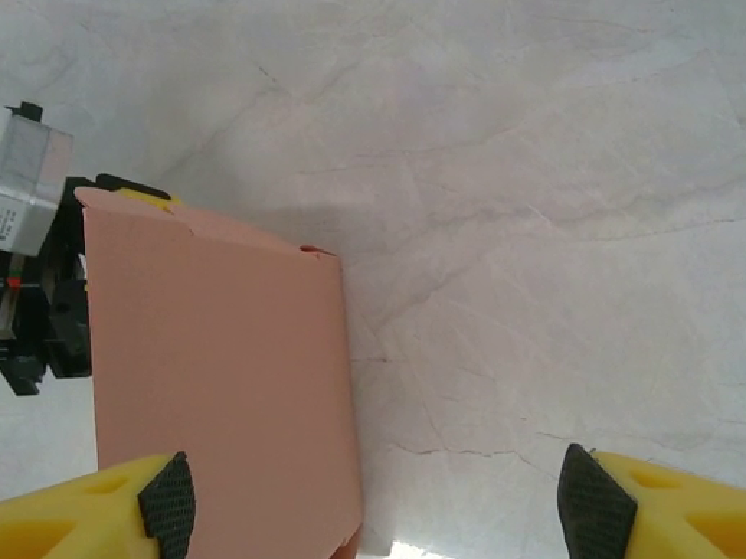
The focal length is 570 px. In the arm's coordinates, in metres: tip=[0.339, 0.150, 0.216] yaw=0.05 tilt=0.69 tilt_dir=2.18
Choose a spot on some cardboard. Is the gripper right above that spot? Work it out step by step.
Cardboard: pixel (219, 319)
Where the gripper would land: (543, 382)
Gap right in the image ~ -0.102 m
Gap up in the image ~ 0.031 m
Image right, in the arm's axes = (cos(yaw), sin(yaw)) = (cos(0.05), sin(0.05)) = (0.999, 0.050)
Image up, in the arm's axes = (-sin(yaw), cos(yaw)) = (-0.050, 0.999)
Move = gap right * image right + gap up * image up = -0.102 * (0.999, 0.050) + 0.031 * (-0.050, 0.999) = (-0.103, 0.026) m
Target = tip + move = (0.339, 0.150) + (-0.103, 0.026) = (0.236, 0.176) m
Length of the move = sqrt((-0.103)**2 + 0.026**2) = 0.106 m
Lined up (within 0.02 m)? 0.106 >= 0.02, so no
